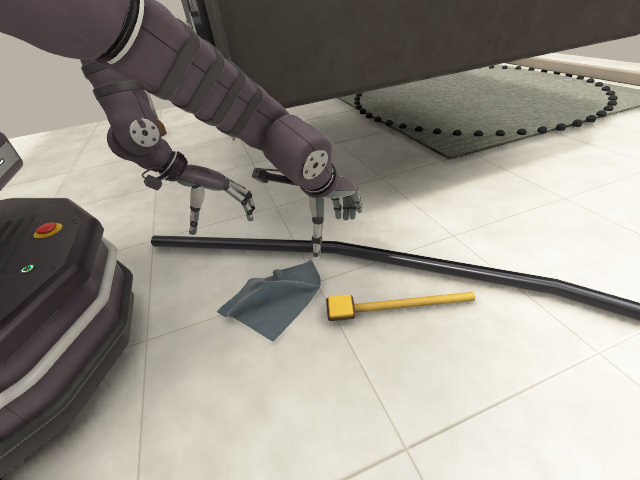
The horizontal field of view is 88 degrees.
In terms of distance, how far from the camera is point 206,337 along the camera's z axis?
71.0 cm

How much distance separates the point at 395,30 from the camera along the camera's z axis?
625mm

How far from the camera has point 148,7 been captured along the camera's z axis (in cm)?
27.9

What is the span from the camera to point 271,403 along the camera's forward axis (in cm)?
58.1

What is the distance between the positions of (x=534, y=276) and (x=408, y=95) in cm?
154.4

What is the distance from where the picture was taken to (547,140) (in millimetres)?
1313

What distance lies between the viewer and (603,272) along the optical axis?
2.442 feet

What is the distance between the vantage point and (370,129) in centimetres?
160.4

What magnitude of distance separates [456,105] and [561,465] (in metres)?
1.65

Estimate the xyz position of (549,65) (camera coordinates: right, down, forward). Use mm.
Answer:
(1393, -1059, 1992)

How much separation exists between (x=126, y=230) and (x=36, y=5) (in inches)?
38.51

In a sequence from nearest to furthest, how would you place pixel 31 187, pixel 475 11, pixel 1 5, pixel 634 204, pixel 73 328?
pixel 1 5, pixel 73 328, pixel 475 11, pixel 634 204, pixel 31 187

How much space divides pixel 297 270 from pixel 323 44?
50.6 cm

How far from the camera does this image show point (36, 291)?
0.49 meters

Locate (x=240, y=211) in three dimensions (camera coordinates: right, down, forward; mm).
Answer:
(-269, -97, 1112)

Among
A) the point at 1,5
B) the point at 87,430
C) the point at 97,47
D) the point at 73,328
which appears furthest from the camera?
the point at 87,430

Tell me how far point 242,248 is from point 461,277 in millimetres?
572

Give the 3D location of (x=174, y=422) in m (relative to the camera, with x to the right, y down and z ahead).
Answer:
(-0.253, 0.318, 0.572)

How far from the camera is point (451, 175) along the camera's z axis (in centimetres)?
116.5

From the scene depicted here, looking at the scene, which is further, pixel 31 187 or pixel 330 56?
pixel 31 187

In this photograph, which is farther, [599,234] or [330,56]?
[599,234]

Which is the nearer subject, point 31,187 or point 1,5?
point 1,5

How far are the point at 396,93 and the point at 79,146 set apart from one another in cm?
185.7
